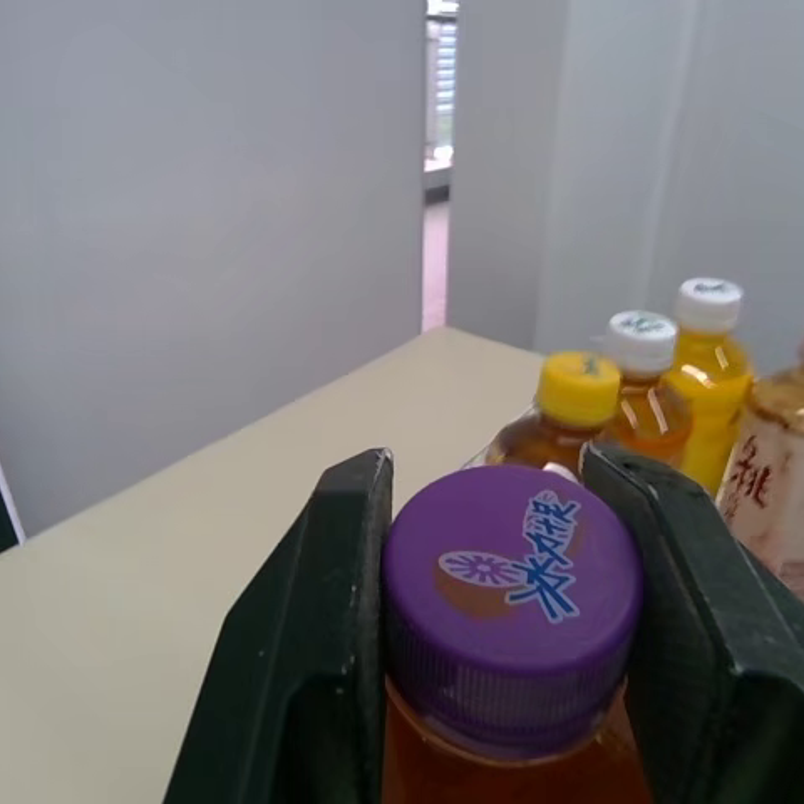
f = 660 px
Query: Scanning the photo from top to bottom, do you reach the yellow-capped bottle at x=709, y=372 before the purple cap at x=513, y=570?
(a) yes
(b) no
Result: a
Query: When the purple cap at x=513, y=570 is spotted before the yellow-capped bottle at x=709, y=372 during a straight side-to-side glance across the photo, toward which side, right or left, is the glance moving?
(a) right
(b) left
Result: a
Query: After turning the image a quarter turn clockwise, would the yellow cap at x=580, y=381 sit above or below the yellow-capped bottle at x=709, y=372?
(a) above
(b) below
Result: a
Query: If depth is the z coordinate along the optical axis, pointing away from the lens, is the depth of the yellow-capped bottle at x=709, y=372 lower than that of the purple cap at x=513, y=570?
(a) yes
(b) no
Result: b
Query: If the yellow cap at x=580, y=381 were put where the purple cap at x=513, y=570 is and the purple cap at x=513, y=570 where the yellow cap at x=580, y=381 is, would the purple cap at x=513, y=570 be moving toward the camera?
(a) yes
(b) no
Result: b
